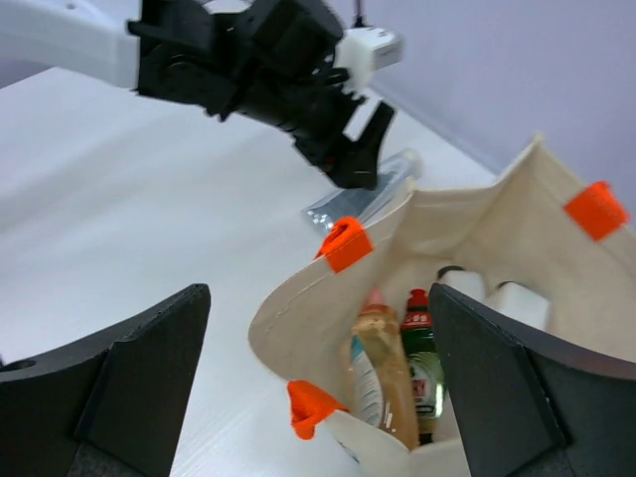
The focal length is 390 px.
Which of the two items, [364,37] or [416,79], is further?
[416,79]

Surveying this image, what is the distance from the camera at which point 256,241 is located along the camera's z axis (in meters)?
0.555

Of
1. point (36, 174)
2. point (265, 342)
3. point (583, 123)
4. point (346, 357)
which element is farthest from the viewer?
point (36, 174)

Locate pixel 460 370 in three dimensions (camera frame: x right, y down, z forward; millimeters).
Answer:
(42, 39, 118)

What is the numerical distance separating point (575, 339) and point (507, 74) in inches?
15.40

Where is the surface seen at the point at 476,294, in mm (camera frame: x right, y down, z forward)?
(177, 59, 444)

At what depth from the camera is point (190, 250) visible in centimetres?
54.2

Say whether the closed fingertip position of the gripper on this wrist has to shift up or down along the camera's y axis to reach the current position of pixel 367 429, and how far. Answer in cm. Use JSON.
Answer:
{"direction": "down", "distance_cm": 10.3}

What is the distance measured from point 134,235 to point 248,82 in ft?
1.062

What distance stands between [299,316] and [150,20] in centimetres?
26.4

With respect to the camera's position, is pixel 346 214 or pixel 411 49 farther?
pixel 411 49

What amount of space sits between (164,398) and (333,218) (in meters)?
0.474

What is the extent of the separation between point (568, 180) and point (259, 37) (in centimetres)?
27.6

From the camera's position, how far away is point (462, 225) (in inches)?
15.33

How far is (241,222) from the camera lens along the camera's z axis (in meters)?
0.570

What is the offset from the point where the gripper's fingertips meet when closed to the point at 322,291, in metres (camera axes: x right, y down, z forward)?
(0.002, 0.023, 0.188)

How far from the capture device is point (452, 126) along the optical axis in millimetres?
686

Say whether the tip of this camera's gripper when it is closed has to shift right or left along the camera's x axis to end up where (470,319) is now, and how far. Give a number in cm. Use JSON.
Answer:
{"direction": "right", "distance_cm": 4.4}

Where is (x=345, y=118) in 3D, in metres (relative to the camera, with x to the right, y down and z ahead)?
(0.024, -0.128, 0.402)

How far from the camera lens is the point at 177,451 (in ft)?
1.378

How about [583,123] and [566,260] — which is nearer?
[566,260]

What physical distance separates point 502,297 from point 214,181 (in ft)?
1.432

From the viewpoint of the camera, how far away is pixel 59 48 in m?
0.281

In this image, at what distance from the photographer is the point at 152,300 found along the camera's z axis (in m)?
0.504

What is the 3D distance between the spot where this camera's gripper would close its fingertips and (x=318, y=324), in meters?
0.231

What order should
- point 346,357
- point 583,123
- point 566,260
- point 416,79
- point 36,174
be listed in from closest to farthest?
1. point 566,260
2. point 346,357
3. point 583,123
4. point 36,174
5. point 416,79

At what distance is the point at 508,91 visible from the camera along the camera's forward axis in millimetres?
578
